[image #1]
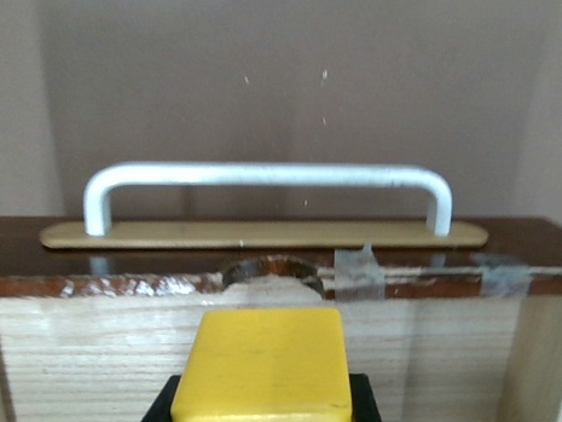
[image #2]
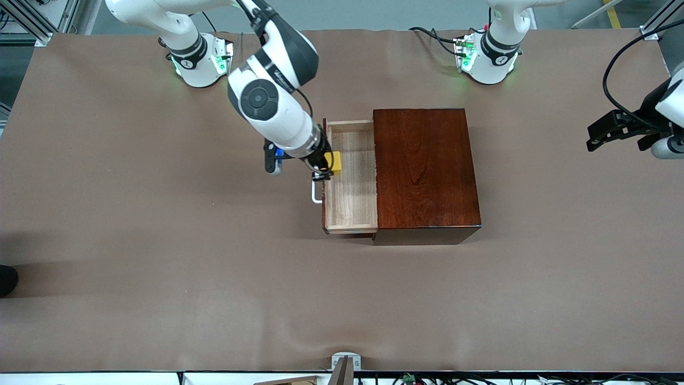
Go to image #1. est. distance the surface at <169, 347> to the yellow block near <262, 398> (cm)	15
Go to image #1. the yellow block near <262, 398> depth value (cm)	13
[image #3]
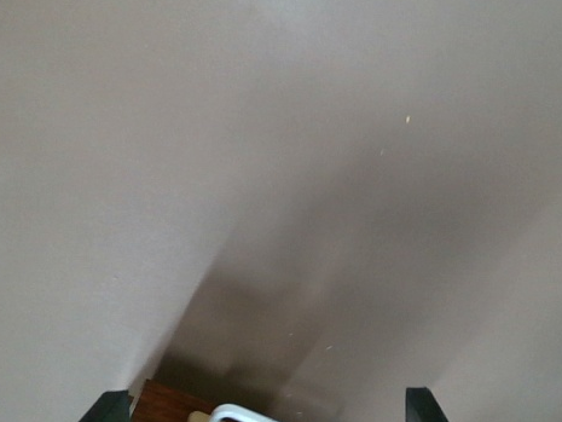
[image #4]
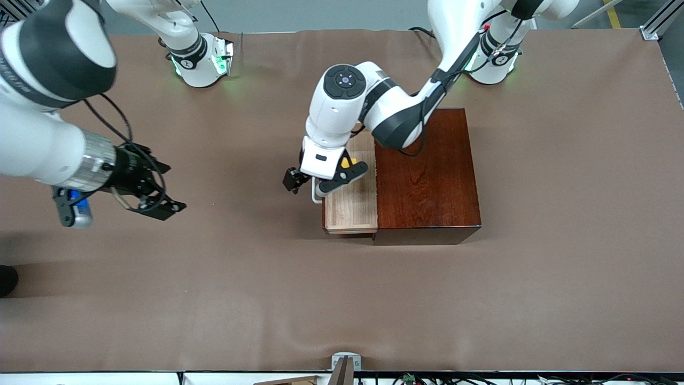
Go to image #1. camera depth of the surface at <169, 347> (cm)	27
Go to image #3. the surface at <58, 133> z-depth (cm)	54
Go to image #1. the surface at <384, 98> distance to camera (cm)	34
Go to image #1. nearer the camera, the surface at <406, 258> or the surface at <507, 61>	surface at <406, 258>
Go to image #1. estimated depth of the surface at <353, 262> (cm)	19
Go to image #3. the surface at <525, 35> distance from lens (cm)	49
